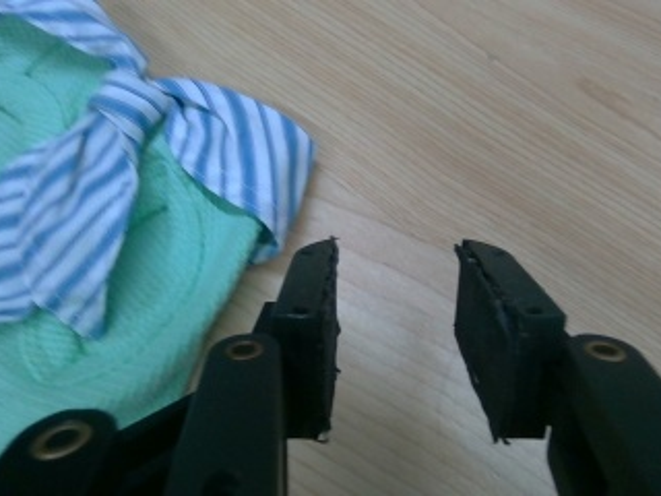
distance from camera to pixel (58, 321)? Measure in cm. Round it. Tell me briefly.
The estimated depth of pixel (58, 321) from the camera is 15 centimeters.
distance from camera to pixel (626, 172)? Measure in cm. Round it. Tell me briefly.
The estimated depth of pixel (626, 172) from the camera is 16 centimeters.
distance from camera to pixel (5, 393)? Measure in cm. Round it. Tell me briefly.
The estimated depth of pixel (5, 393) from the camera is 15 centimeters.
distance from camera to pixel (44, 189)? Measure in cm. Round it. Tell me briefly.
The estimated depth of pixel (44, 189) from the camera is 15 centimeters.
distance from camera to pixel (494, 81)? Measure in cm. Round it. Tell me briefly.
The estimated depth of pixel (494, 81) from the camera is 17 centimeters.
